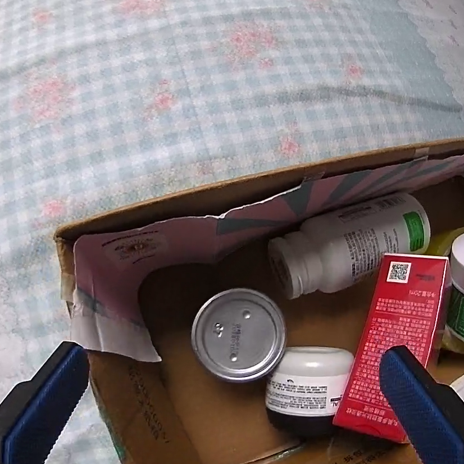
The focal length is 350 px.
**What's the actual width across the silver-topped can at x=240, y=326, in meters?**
Just about 0.051 meters.

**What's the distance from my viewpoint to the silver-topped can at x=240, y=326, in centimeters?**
Somewhere near 18.5 centimeters.

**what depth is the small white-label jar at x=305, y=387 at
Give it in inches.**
6.9 inches or so.

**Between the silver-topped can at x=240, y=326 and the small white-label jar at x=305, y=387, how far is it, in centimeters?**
Straight line: 5.0 centimeters.

